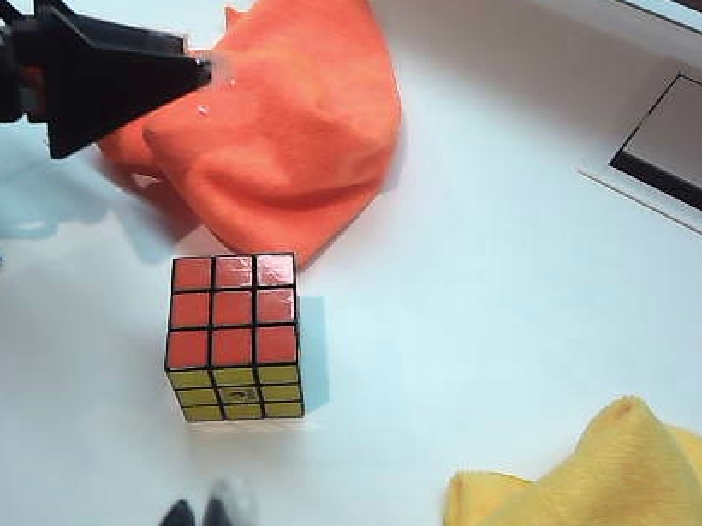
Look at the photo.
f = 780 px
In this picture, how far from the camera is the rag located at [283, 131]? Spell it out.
Seventeen inches.
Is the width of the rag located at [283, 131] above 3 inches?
Yep.
